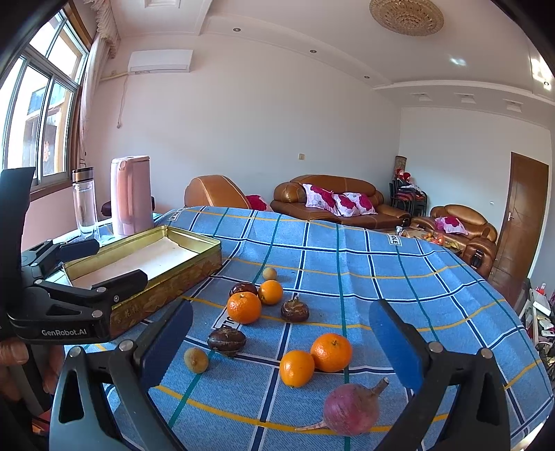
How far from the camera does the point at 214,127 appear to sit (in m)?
2.296

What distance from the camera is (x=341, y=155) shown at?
3274mm

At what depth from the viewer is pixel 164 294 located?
27.7 cm

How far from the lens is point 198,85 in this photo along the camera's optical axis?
197.2 centimetres

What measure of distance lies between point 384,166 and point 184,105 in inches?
148.81

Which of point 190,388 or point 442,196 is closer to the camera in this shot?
point 190,388

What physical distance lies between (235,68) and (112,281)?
301.6 centimetres

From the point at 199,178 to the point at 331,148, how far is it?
234.3 cm

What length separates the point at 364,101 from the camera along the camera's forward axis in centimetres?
311.8

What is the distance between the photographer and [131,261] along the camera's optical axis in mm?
372

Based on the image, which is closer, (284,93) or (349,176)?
(284,93)

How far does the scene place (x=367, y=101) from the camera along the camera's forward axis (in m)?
3.147

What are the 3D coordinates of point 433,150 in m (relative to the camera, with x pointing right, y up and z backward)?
(3.067, 1.766, -3.177)

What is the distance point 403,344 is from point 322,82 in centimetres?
367.1

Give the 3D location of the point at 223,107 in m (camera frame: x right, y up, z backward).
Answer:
(-0.706, 1.647, -2.242)

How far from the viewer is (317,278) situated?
40.1cm

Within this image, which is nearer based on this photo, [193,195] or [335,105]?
[193,195]
